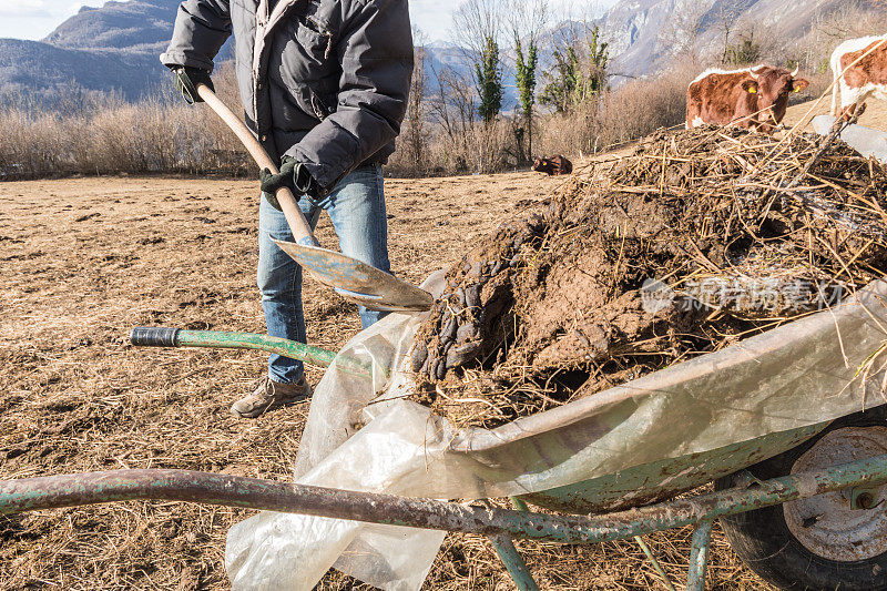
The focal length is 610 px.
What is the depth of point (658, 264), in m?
1.38
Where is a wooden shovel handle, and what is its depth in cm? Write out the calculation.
Location: (263, 163)
Endpoints: (205, 84), (316, 245)
Size in the image = √((316 - 205)² + (245 - 84)²) = 196 px
Real size ≈ 60.2 cm
Depth = focal length · real size / size in the image = 610 · 60.2 / 196 = 187.4 cm
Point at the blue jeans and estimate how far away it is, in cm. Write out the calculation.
Location: (287, 276)
Endpoints: (269, 376), (376, 165)
Size in the image = √((376 - 269)² + (376 - 165)²) = 237 px
Real size ≈ 84.0 cm
Depth = focal length · real size / size in the image = 610 · 84.0 / 237 = 216.2 cm
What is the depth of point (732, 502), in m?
1.31
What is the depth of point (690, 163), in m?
1.45
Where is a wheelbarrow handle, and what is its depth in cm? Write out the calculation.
Location: (245, 343)
Endpoints: (132, 332), (371, 367)
Size in the image = √((371 - 132)² + (367 - 332)²) = 242 px
Real size ≈ 68.3 cm
Depth = focal length · real size / size in the image = 610 · 68.3 / 242 = 172.2 cm
